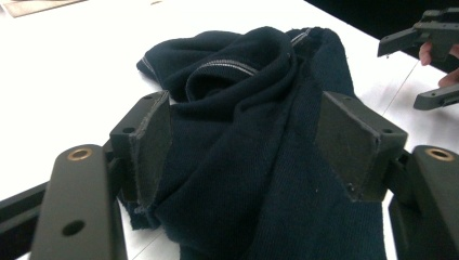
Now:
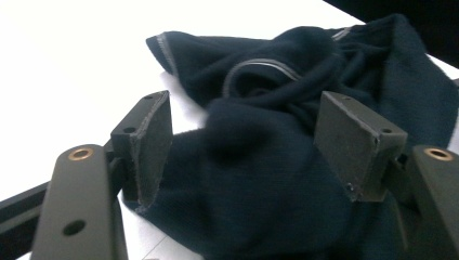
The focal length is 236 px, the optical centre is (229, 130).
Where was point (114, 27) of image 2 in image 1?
[125, 33]
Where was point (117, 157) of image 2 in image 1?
on the gripper
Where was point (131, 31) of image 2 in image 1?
[141, 37]
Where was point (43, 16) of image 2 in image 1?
[60, 24]
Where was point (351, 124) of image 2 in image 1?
on the gripper
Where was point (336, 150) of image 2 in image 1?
on the gripper
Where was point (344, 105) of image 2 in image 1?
on the gripper
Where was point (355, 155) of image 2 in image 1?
on the gripper
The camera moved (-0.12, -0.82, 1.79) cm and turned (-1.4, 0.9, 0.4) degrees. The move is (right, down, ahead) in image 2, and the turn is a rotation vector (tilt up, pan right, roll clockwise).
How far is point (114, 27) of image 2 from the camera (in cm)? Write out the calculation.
Match in image 1: (125, 33)
Lens distortion: small
Corrected for the turn = (125, 33) rotated by (1.4, -0.9, -0.4) degrees = (119, 26)
Parallax in x = 119 − 114 = 5 px, too small to triangulate
Depth by eye ≈ 31.6 cm
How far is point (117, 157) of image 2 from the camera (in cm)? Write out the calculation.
Match in image 1: it moves with the camera, so can't triangulate
Depth by eye ≈ 7.7 cm
